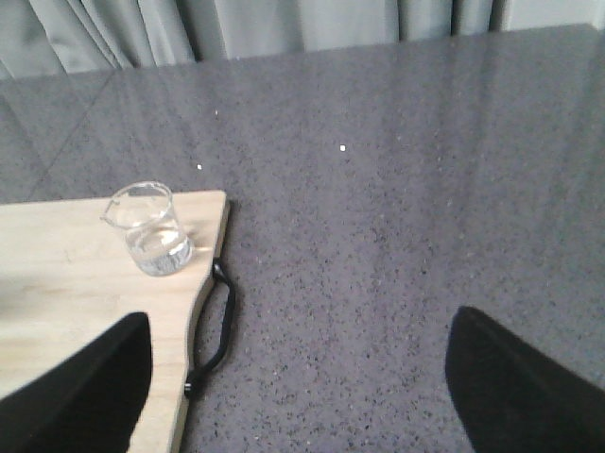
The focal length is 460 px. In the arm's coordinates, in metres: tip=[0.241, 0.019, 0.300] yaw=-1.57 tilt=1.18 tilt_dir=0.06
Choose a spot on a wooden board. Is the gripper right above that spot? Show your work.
Wooden board: pixel (70, 277)
Spot straight below the gripper: below the image
Gap right in the image ~ -0.214 m
Gap up in the image ~ 0.182 m
Image right, in the arm's axes = (cos(yaw), sin(yaw)) = (cos(-1.57), sin(-1.57)) = (0.001, -1.000)
Image up, in the arm's axes = (-sin(yaw), cos(yaw)) = (1.000, 0.001)
Move = gap right * image right + gap up * image up = -0.214 * (0.001, -1.000) + 0.182 * (1.000, 0.001) = (0.182, 0.214) m
Goal = tip + move = (0.241, 0.019) + (0.182, 0.214) = (0.423, 0.233) m
Distance to move = sqrt(0.182**2 + 0.214**2) = 0.281 m
Lined up (within 0.02 m)? 0.281 >= 0.02, so no
